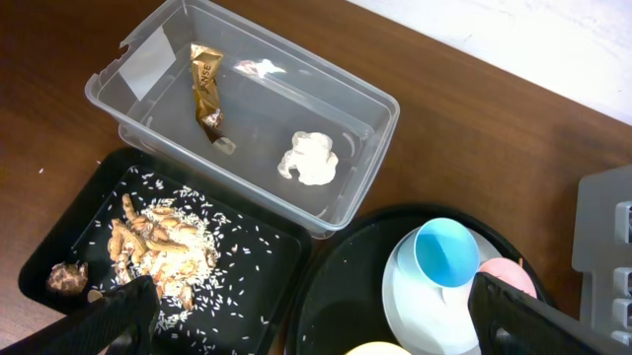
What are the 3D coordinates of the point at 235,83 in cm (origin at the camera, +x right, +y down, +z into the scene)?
(-12.1, -14.2, 47.8)

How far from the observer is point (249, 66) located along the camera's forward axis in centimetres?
47.3

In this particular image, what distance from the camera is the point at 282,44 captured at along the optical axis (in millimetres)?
404

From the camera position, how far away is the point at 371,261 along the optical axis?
0.428 m

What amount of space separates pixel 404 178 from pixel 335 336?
9.43 inches

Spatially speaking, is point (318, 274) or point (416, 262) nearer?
point (416, 262)

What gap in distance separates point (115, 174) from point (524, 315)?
1.483ft

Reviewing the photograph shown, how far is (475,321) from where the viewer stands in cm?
9.4

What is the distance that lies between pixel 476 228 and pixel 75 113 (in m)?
0.575

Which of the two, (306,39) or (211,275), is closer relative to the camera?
(211,275)

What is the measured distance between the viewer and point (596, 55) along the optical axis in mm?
499

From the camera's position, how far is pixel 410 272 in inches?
15.33

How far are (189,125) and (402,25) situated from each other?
415mm

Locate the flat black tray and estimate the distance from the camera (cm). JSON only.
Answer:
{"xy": [247, 286], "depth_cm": 39.4}

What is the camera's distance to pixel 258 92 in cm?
47.9

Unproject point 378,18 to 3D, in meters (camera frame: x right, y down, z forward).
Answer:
(0.112, -0.290, 0.578)

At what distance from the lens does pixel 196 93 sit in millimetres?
443

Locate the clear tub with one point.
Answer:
[256, 117]
